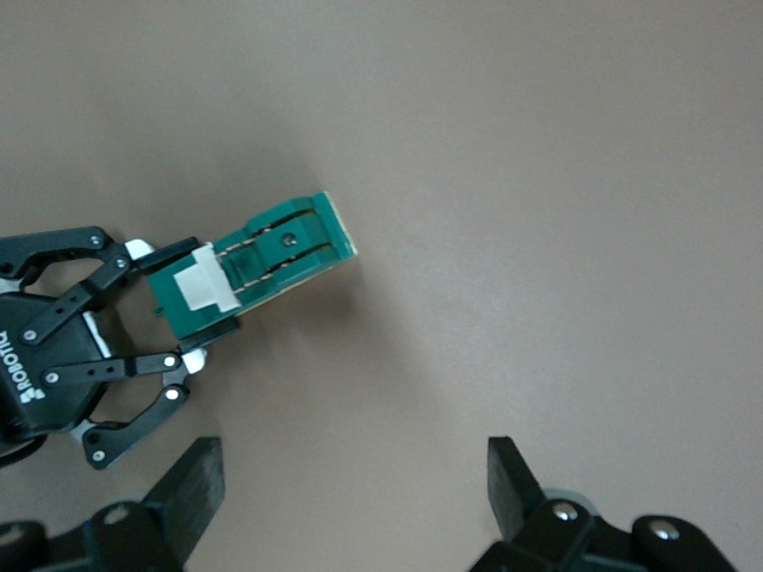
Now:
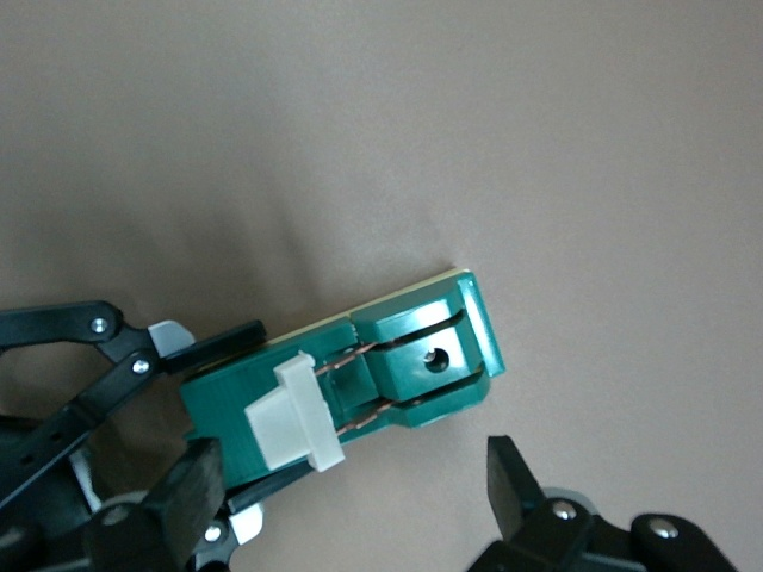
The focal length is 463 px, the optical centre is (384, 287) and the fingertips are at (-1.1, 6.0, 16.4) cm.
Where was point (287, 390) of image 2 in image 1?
[198, 263]
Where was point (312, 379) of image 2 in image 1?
[212, 256]
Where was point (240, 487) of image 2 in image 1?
[187, 336]
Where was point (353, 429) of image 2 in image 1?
[245, 289]
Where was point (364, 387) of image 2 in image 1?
[255, 267]
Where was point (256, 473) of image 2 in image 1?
[197, 327]
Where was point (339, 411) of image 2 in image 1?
[237, 280]
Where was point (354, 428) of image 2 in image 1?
[245, 288]
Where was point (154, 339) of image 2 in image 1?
[128, 249]
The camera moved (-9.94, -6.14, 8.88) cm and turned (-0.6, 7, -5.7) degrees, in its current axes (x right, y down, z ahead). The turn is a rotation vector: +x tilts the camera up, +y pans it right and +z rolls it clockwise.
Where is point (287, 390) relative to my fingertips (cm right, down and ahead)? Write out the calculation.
In image 1: (198, 263)
Lens distortion: small
Corrected for the turn = (198, 263) rotated by (0.6, -7, 5.7) degrees = (132, 234)
Parallax in y = 234 - 390 = -156 px
Pixels from centre = 234 - 287 = -53 px
Depth = (focal length * move down - pixels from centre * move ahead) / parallax = (463 * (-6.14) - (-53) * 8.88) / (-156) = (-2842.82 - (-470.64)) / (-156) = -2372.18 / (-156) = 15.2 cm
Right of the camera = (x - centre x) * depth / focal length = (287 - 384) * 15.2 / 463 = -3.2 cm
Down from the camera = (y - centre y) * depth / focal length = (390 - 287) * 15.2 / 463 = 3.4 cm
Offset = (right, down, depth) - fingertips = (-3.2, 3.4, 15.2) - (-1.1, 6.0, 16.4) = (-2.1, -2.6, -1.2) cm
Between the fingers? no
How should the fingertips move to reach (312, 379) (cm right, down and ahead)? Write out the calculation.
In image 1: (212, 256)
Lens distortion: small
Corrected for the turn = (212, 256) rotated by (0.6, -7, 5.7) degrees = (149, 228)
Parallax in x = 149 - 312 = -163 px
Pixels from centre = 149 - 384 = -235 px
Depth = (focal length * move right - pixels from centre * move ahead) / parallax = (463 * (-9.94) - (-235) * 8.88) / (-163) = (-4602.22 - (-2086.8)) / (-163) = -2515.42 / (-163) = 15.4 cm
Right of the camera = (x - centre x) * depth / focal length = (312 - 384) * 15.4 / 463 = -2.4 cm
Down from the camera = (y - centre y) * depth / focal length = (379 - 287) * 15.4 / 463 = 3.1 cm
Offset = (right, down, depth) - fingertips = (-2.4, 3.1, 15.4) - (-1.1, 6.0, 16.4) = (-1.3, -2.9, -1.0) cm
Between the fingers? no
